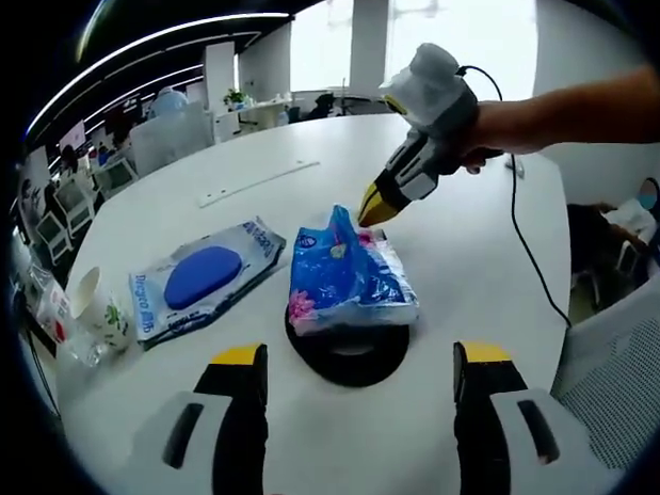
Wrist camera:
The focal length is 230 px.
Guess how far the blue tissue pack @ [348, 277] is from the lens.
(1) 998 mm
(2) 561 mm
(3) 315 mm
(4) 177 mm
4
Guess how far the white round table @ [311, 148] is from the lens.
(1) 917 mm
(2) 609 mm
2
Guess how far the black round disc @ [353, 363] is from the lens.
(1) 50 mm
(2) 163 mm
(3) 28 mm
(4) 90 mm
2
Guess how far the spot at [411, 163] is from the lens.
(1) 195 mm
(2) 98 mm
1
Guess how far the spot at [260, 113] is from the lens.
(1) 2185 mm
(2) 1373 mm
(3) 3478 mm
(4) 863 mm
3
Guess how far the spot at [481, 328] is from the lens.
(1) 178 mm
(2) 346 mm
1
